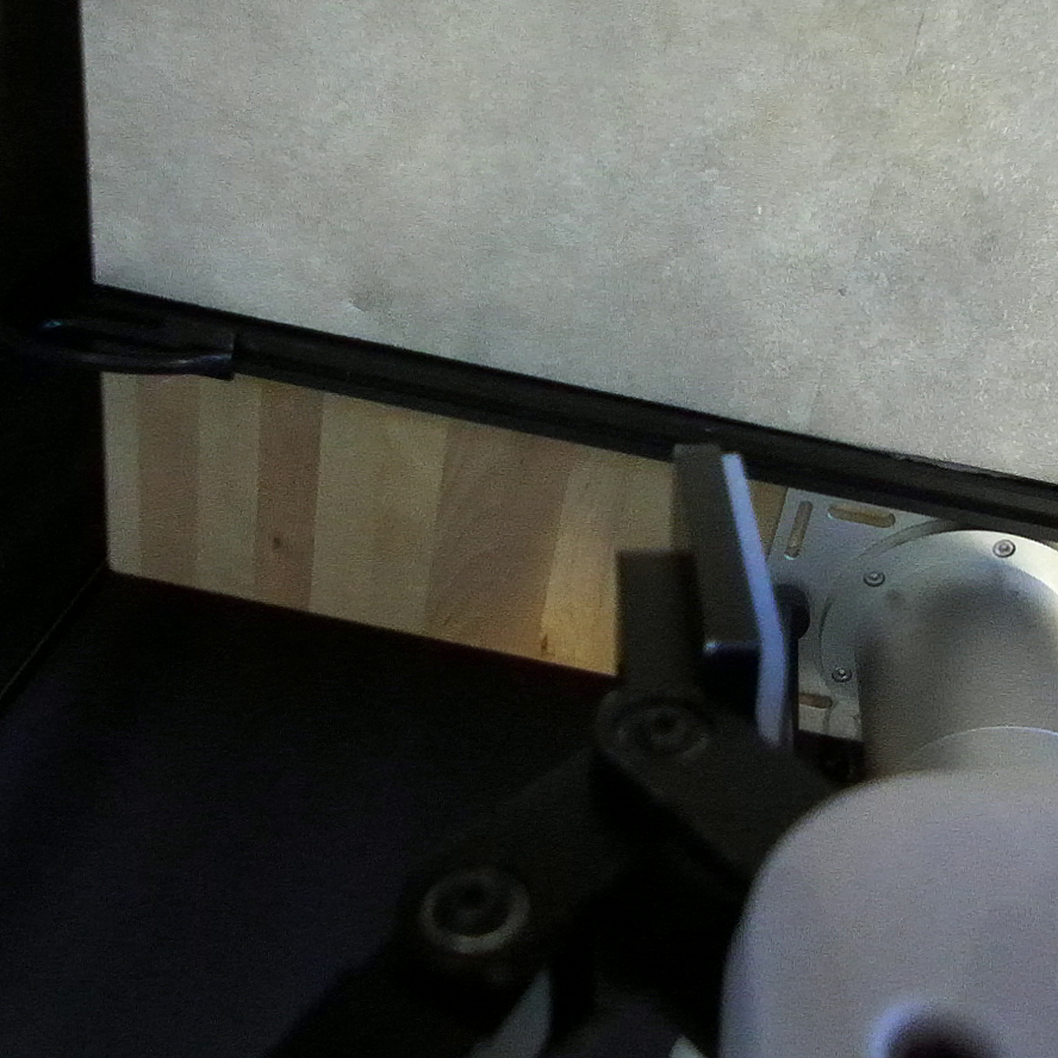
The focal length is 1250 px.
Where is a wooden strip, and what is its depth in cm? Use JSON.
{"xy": [378, 443], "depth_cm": 55.9}
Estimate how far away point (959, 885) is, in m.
0.073
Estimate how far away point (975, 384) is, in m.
0.500
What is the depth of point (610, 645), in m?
0.598
